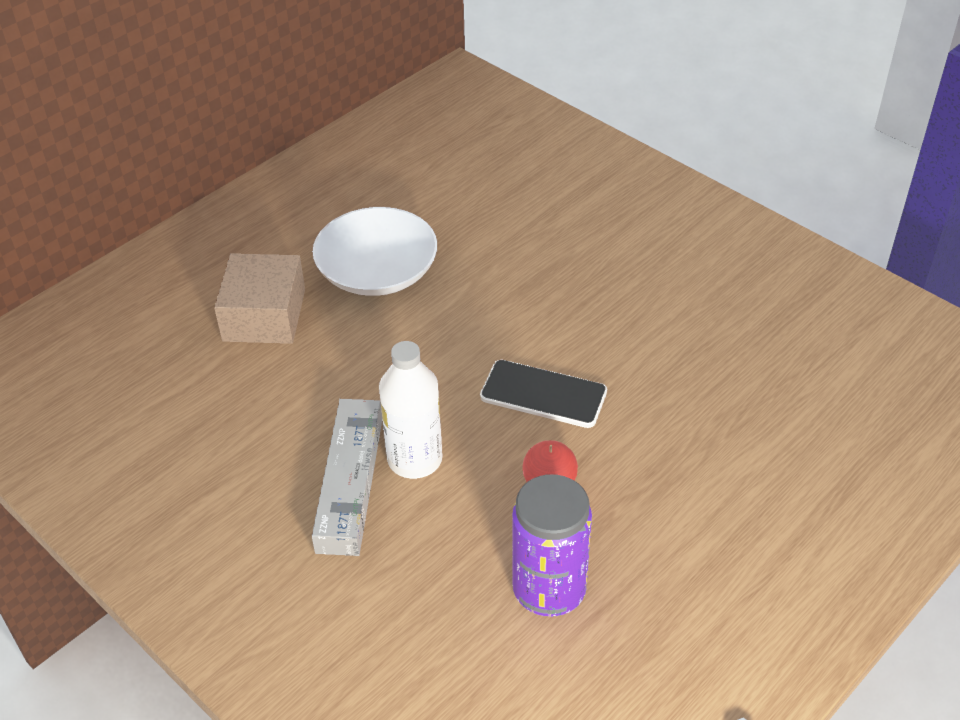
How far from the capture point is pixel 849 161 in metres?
2.916

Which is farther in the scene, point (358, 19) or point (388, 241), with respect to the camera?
point (358, 19)

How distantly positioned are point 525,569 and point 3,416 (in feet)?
2.236

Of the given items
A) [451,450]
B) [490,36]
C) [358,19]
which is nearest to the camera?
[451,450]

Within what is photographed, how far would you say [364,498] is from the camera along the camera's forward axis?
1385mm

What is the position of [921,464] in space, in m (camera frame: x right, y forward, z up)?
(0.502, 1.438, -0.119)

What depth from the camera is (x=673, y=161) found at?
6.005 ft

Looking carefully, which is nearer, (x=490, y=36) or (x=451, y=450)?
(x=451, y=450)

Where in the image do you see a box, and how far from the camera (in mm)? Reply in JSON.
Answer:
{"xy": [260, 298], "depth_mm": 1560}

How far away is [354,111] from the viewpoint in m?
1.930

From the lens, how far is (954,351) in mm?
1559

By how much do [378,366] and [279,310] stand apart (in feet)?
0.456

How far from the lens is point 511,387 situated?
152.0 centimetres

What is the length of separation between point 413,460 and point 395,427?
55 millimetres

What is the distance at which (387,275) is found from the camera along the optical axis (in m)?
1.668

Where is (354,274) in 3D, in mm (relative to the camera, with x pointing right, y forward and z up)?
(-166, 1670, 113)

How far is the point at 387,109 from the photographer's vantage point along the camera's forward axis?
1.932 m

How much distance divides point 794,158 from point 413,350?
1840mm
